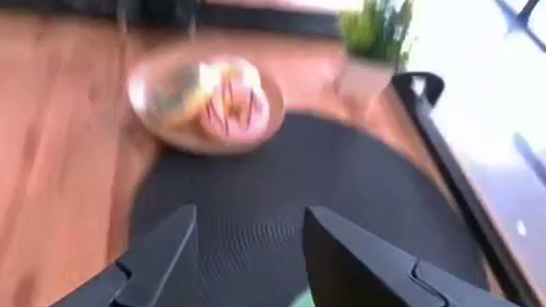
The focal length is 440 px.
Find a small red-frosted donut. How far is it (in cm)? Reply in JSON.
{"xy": [232, 118], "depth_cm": 51.2}
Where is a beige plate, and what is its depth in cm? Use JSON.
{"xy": [155, 69], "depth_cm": 57.6}
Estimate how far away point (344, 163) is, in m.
0.54
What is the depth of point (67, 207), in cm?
44.6
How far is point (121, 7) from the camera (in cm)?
67.0
